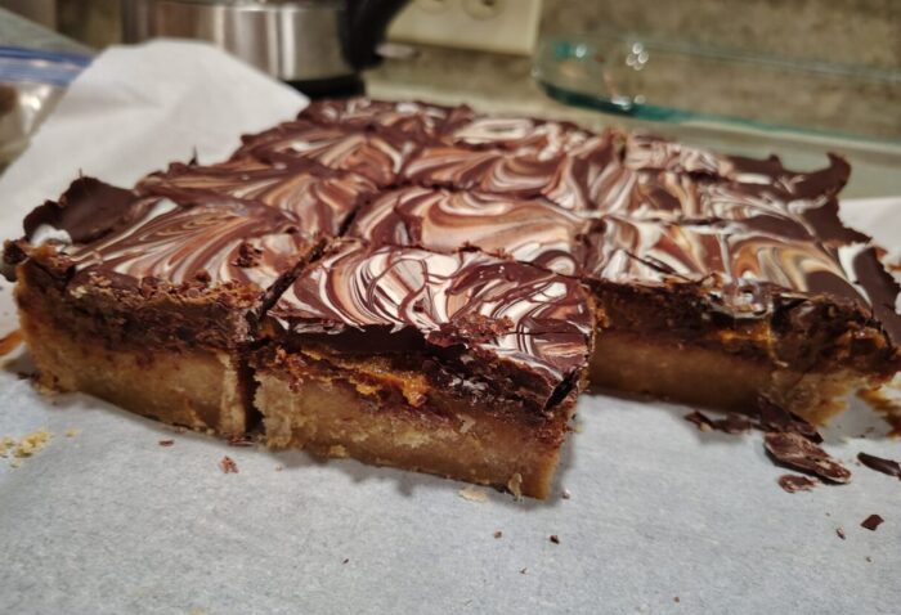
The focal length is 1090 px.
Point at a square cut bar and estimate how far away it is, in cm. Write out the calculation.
Pixel: (426, 363)
Edge pixels: (261, 350), (583, 376)
Size in the image = sqrt((583 - 261)^2 + (376 - 350)^2) = 323 px
True size ≈ 4.9 cm
Depth = focal length * true size / size in the image = 1090 * 4.9 / 323 = 16.5 cm
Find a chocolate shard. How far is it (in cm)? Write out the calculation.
Pixel: (805, 457)
Edge pixels: (763, 436), (850, 479)
Size in the image = sqrt((850 - 763)^2 + (479 - 436)^2) = 97 px
True size ≈ 1.6 cm
Depth = focal length * true size / size in the image = 1090 * 1.6 / 97 = 18.0 cm
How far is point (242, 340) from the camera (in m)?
0.165
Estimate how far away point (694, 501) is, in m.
0.168
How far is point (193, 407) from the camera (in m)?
0.173
